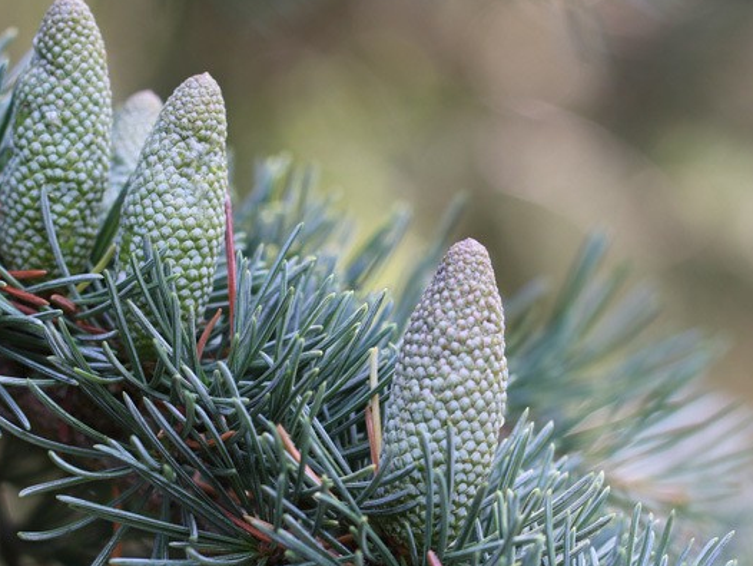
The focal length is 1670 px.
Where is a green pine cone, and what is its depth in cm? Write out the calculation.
Pixel: (451, 383)
Endpoints: (423, 526), (465, 240)
Span in the image = √((465 - 423)² + (526 - 240)²) = 289 px
Physical span ≈ 4.2 cm
Distance from the camera = focal length · physical span / span in the image = 1670 · 4.2 / 289 = 24.3 cm
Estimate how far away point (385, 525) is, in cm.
25.1
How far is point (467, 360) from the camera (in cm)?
24.0
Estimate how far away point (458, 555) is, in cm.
24.3
